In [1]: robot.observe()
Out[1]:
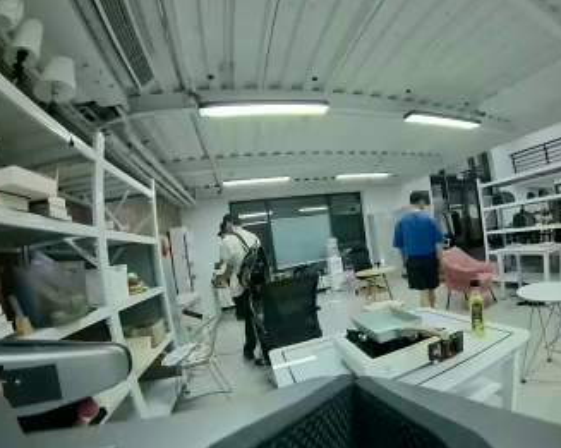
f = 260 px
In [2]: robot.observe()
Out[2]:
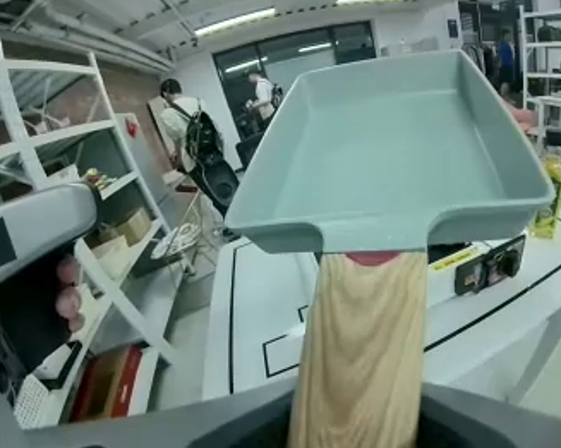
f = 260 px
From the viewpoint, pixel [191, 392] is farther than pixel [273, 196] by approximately 1.2m.
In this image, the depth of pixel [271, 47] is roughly 5.1m.
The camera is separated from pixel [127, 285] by 2.4m.
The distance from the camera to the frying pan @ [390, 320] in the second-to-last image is 0.8m.
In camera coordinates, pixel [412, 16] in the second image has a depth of 4.4m.
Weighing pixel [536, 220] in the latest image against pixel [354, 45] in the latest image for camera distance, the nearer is pixel [536, 220] in the latest image.
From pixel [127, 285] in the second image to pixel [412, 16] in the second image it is 6.7m.
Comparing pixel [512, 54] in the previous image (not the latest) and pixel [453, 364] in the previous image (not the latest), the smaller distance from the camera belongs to pixel [453, 364] in the previous image (not the latest).
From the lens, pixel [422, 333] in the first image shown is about 0.6m away.
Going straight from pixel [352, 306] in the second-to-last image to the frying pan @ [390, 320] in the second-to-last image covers 3.9m.
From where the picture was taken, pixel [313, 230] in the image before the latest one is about 5.4m away.
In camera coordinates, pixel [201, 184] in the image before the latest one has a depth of 5.7m.
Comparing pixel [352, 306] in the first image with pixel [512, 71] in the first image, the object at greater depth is pixel [352, 306] in the first image.
